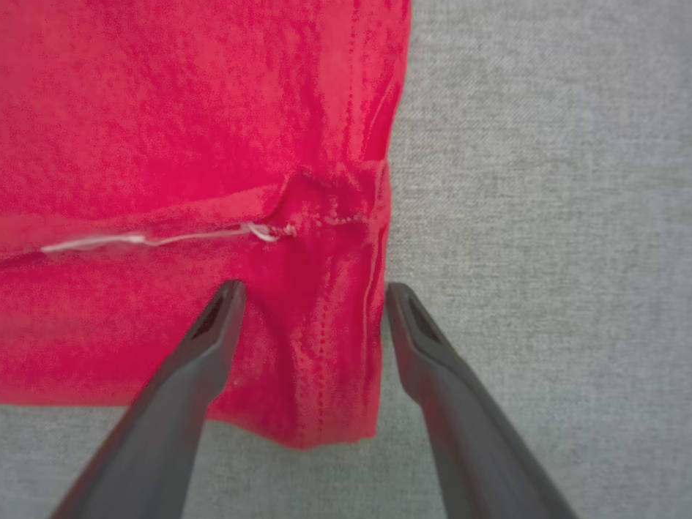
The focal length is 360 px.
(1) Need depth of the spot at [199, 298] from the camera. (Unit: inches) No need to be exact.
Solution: 4 in
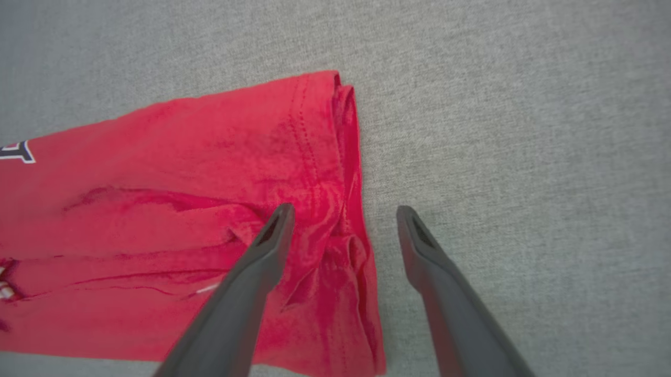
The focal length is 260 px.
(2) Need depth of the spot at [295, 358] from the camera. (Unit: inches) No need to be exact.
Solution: 5 in
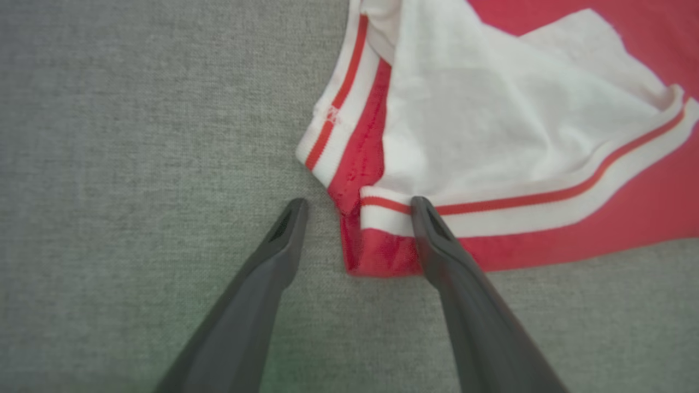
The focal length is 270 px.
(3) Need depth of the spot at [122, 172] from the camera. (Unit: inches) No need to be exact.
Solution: 3 in
